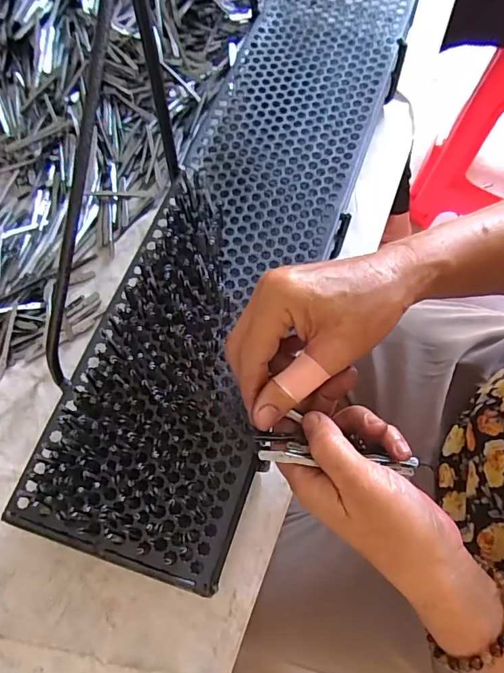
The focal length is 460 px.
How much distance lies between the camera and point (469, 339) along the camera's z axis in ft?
1.429

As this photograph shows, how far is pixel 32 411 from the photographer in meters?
0.383

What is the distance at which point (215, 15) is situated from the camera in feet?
1.898

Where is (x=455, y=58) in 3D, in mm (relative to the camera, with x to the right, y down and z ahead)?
(417, -539, 1027)

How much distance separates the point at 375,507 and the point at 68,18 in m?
0.618

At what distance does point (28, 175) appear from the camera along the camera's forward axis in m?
0.500

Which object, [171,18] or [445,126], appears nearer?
[171,18]

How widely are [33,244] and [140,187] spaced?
0.120 m

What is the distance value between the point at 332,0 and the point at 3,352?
0.479 metres

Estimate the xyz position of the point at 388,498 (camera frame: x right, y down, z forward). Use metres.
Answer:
(0.069, 0.085, 0.217)

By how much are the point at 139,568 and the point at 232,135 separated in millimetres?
363

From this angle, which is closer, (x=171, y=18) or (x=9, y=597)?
(x=9, y=597)

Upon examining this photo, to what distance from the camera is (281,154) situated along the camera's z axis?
42.7 centimetres

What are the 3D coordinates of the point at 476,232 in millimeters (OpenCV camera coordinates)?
(136, -56, 285)

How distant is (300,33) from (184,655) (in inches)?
22.29

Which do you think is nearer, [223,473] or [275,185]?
[223,473]

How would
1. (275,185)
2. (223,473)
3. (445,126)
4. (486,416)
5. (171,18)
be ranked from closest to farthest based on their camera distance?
(223,473), (486,416), (275,185), (171,18), (445,126)

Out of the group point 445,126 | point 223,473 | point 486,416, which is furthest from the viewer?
point 445,126

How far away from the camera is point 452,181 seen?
1.147 m

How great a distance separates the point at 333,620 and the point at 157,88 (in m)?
0.434

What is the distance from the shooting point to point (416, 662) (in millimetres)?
319

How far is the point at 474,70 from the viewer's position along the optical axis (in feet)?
3.528

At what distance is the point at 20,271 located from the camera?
0.431 metres
